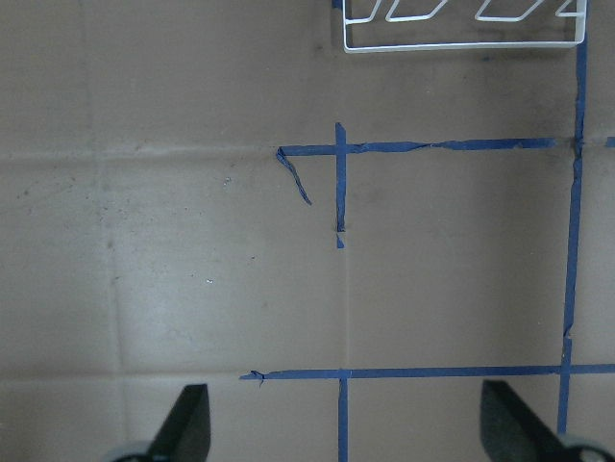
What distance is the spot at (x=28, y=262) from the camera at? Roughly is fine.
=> approx. 48cm
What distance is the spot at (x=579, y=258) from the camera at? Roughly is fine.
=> approx. 47cm
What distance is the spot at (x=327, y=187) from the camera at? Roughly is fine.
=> approx. 46cm
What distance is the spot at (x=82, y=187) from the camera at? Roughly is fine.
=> approx. 47cm
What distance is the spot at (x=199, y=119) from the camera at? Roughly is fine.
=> approx. 45cm
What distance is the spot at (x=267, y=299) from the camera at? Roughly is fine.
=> approx. 48cm
